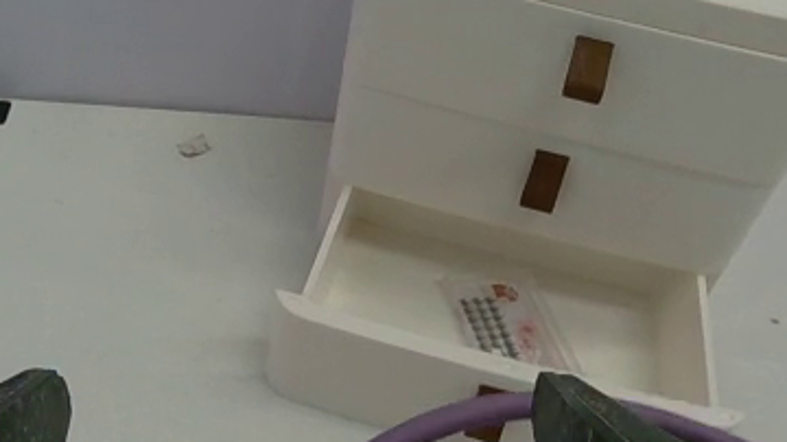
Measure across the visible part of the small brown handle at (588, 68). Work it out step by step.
Physical span ≈ 3.2 cm
Edge pixels: (581, 99), (596, 39)
Span in the image = √((596 - 581)² + (99 - 39)²) = 62 px
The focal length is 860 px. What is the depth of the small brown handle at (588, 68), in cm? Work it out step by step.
Distance = focal length · physical span / span in the image = 860 · 3.2 / 62 = 44.4 cm
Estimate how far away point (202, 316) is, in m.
0.571
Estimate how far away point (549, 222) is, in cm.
54.3
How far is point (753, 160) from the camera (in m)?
0.483
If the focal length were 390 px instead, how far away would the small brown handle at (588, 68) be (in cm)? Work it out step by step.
Distance = focal length · physical span / span in the image = 390 · 3.2 / 62 = 20.1 cm
